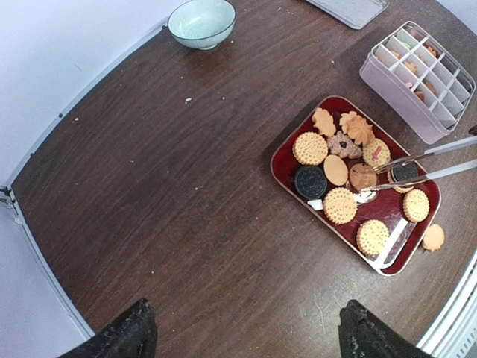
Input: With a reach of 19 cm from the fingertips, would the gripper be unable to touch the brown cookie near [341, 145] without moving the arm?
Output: Yes.
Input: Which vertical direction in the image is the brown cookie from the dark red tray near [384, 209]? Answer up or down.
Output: Up.
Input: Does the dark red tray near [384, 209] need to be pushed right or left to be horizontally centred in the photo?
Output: Left.
